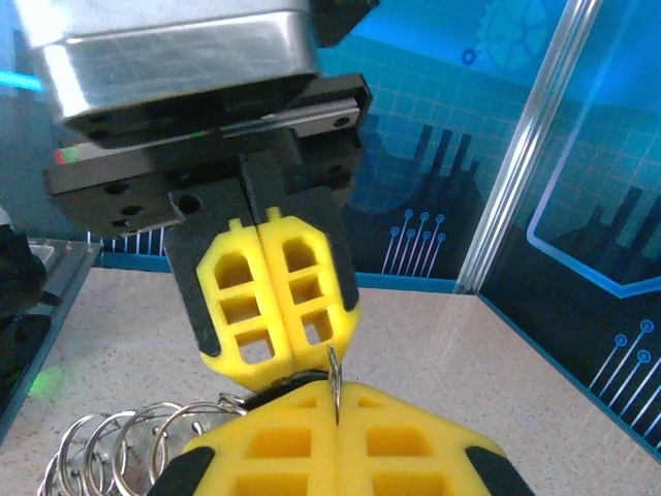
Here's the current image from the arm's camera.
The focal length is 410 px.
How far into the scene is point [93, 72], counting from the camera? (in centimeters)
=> Point [93, 72] sits 6.1 centimeters from the camera.
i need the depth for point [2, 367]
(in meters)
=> Relative to the camera, point [2, 367] sits at a depth of 0.363 meters.
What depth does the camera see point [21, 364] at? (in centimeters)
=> Point [21, 364] is at a depth of 39.3 centimeters.
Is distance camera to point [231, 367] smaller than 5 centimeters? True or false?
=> false
